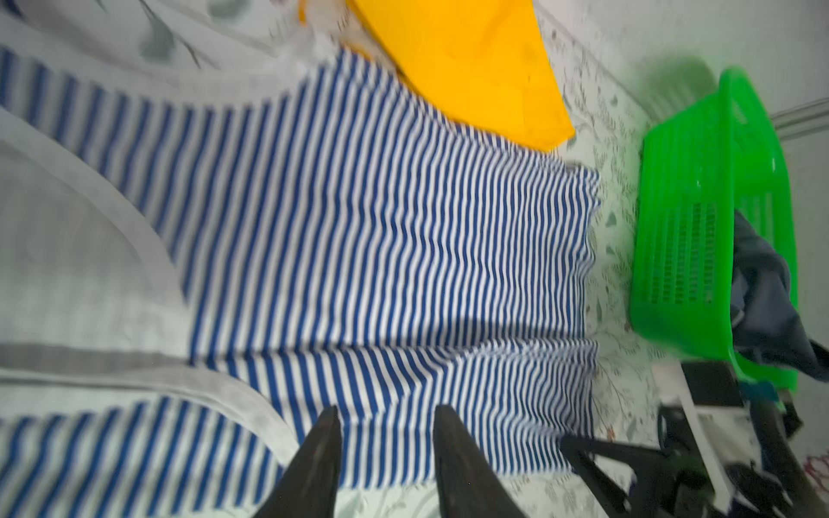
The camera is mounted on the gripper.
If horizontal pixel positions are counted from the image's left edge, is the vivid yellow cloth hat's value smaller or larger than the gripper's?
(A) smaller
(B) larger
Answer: (B)
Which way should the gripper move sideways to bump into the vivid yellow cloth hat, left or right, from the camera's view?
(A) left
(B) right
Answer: (B)
